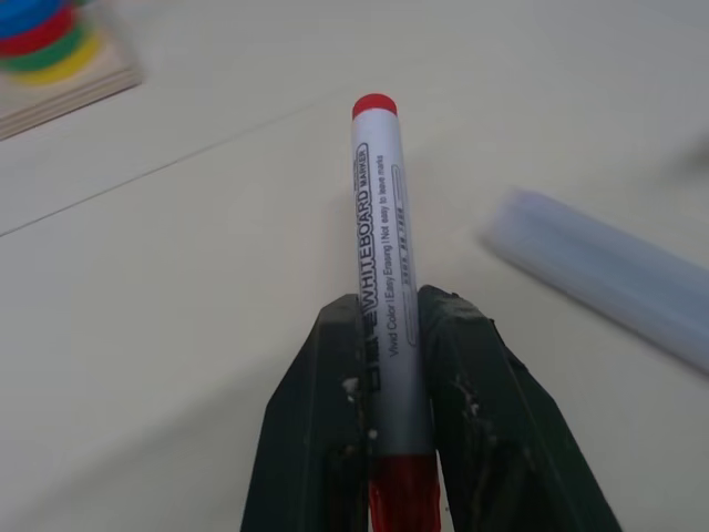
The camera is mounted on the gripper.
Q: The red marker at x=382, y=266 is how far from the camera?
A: About 97 mm.
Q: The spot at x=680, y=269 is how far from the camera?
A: About 150 mm.
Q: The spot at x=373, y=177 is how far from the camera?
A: About 112 mm.
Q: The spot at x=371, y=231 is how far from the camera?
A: About 103 mm.
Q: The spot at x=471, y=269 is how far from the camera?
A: About 161 mm.
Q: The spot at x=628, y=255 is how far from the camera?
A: About 155 mm.
